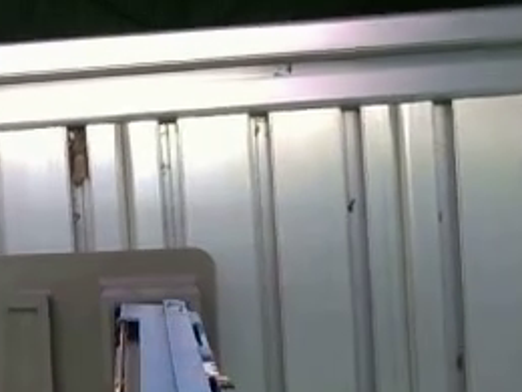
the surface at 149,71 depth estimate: 35.0cm
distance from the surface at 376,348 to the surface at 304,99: 11.4cm
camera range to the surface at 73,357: 33.4cm
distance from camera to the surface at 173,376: 17.9cm
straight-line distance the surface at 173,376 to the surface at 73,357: 16.9cm
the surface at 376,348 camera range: 36.3cm
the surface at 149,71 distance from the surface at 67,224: 7.6cm
